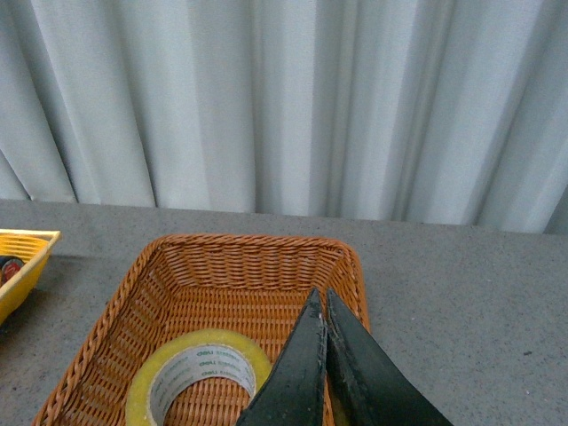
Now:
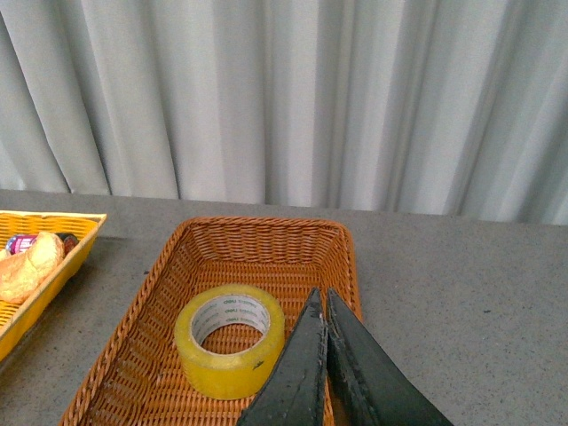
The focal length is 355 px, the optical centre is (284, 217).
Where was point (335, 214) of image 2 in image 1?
[336, 225]
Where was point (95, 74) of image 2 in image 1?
[48, 61]
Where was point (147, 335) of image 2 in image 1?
[94, 402]
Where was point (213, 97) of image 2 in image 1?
[191, 88]
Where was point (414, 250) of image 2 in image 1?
[430, 270]
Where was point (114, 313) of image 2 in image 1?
[63, 361]
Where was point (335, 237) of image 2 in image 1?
[338, 260]
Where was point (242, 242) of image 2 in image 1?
[226, 265]
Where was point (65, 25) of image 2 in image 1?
out of view
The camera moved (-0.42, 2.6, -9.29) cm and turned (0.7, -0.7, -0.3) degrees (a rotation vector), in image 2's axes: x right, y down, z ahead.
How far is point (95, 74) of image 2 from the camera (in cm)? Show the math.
Same point in image 1: (48, 61)
Lens distortion: small
Without the rotation = (48, 61) rotated by (-0.7, 0.7, 0.3) degrees = (56, 66)
Shift in x = 56 − 95 = -39 px
Pixels from centre = 56 − 284 = -228 px
Depth = (focal length × move right − pixels from centre × move ahead) ÷ shift = (355 × (-0.42) − (-228) × (-9.29)) ÷ (-39) = (-149.1 − 2118.12) ÷ (-39) = -2267.22 ÷ (-39) = 58.1 cm
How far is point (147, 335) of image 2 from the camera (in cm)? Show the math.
Same point in image 1: (94, 402)
Lens distortion: small
Without the rotation = (94, 402) rotated by (-0.7, 0.7, 0.3) degrees = (97, 405)
Shift in y = 405 − 335 = 70 px
Pixels from centre = 405 − 217 = 188 px
Depth = (focal length × move down − pixels from centre × move ahead) ÷ shift = (355 × 2.6 − 188 × (-9.29)) ÷ 70 = (923 − (-1746.52)) ÷ 70 = 2669.52 ÷ 70 = 38.1 cm
